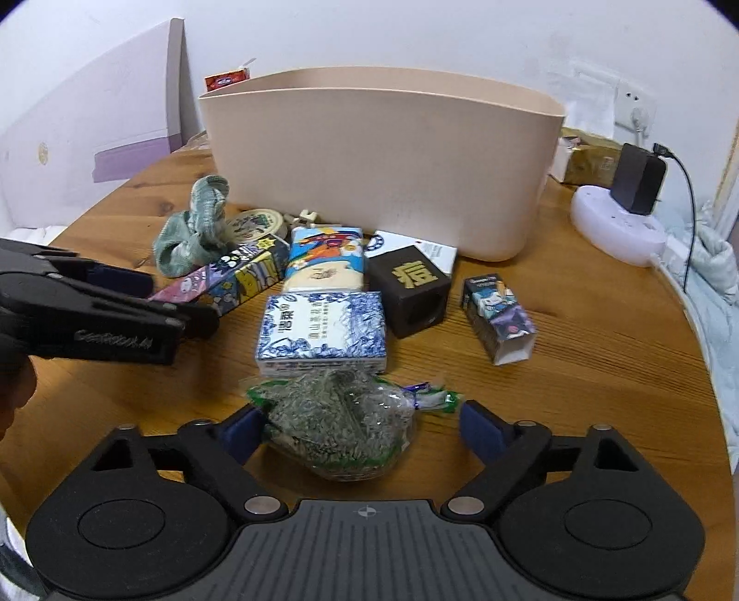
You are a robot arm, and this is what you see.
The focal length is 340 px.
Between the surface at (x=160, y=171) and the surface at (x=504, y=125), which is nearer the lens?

The surface at (x=504, y=125)

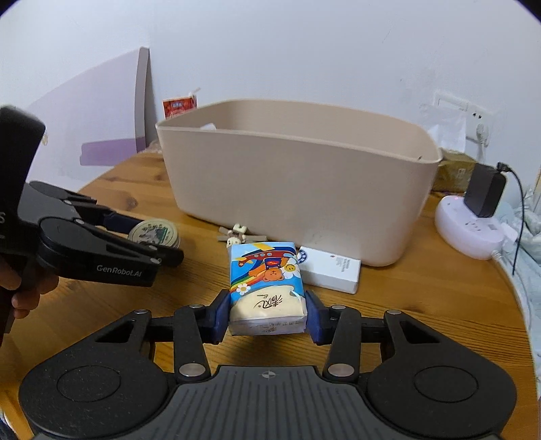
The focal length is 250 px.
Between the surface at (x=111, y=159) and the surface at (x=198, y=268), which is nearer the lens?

The surface at (x=198, y=268)

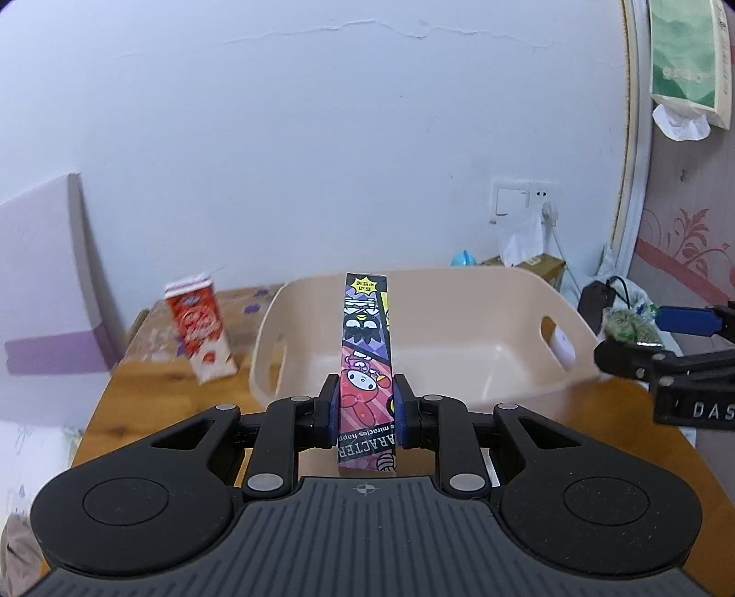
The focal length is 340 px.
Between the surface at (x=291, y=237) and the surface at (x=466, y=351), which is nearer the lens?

The surface at (x=466, y=351)

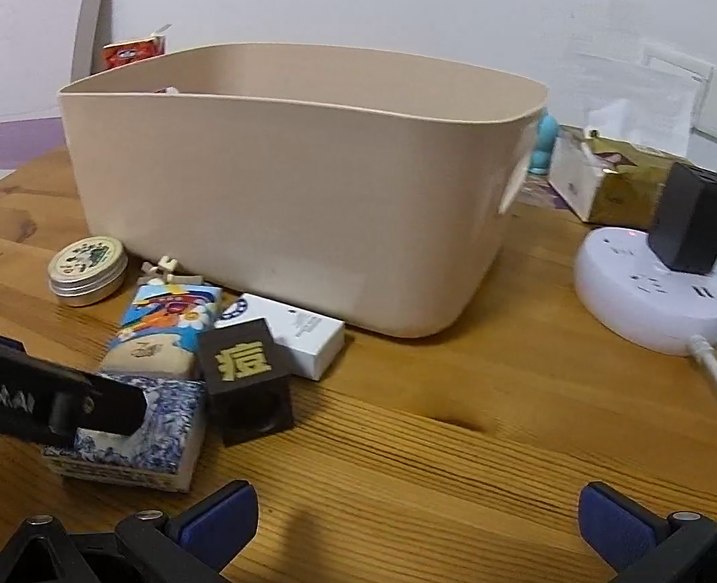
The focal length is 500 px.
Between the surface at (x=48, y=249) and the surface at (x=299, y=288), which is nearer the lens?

The surface at (x=299, y=288)

